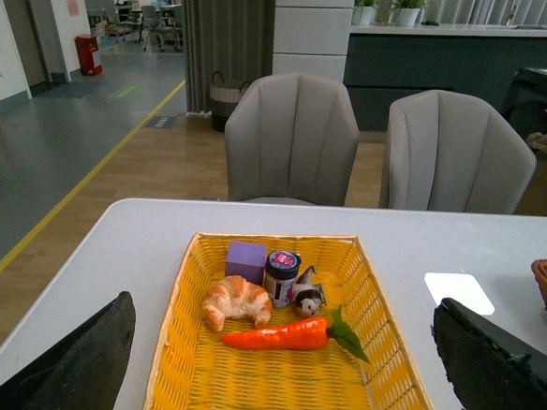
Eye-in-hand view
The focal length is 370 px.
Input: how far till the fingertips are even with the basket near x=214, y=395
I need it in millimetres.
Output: 206
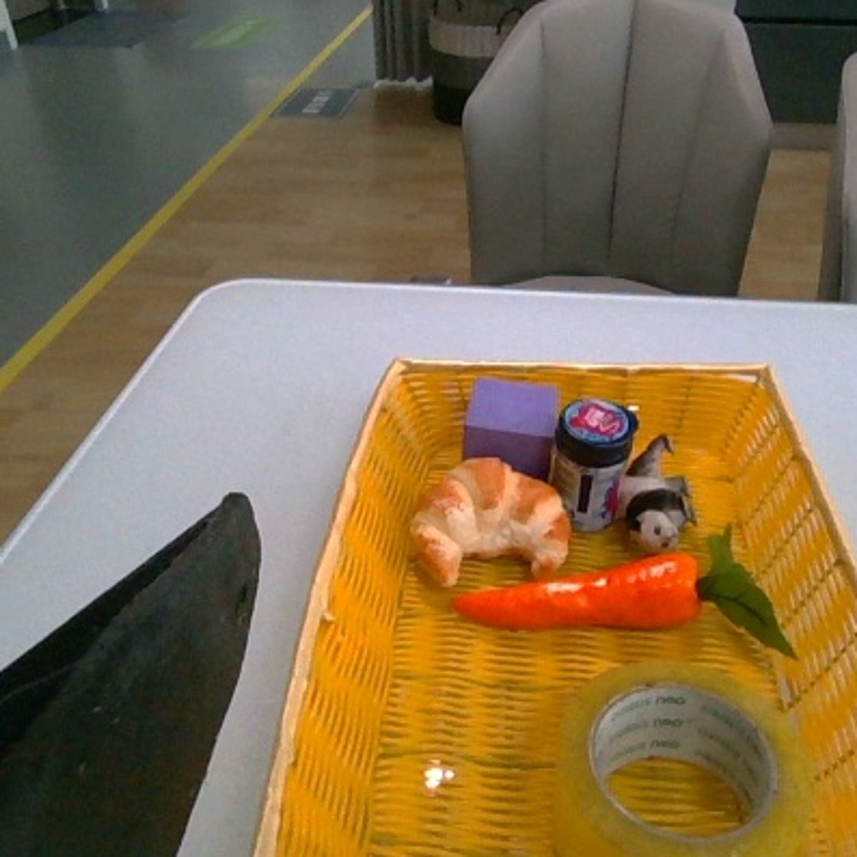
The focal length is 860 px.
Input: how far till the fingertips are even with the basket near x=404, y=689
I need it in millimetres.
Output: 230
